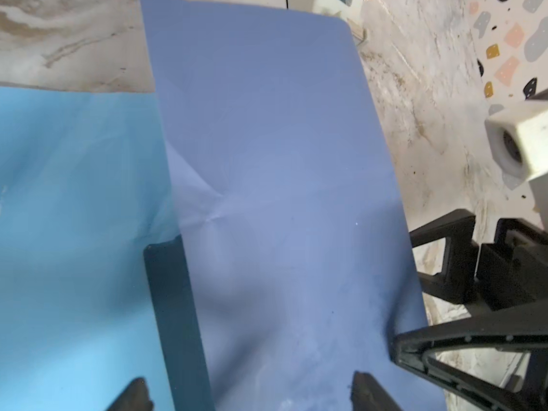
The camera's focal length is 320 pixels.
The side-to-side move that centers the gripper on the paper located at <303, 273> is 0.022m to the right.
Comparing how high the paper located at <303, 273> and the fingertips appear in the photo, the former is higher.
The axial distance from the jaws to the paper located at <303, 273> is 0.049m.
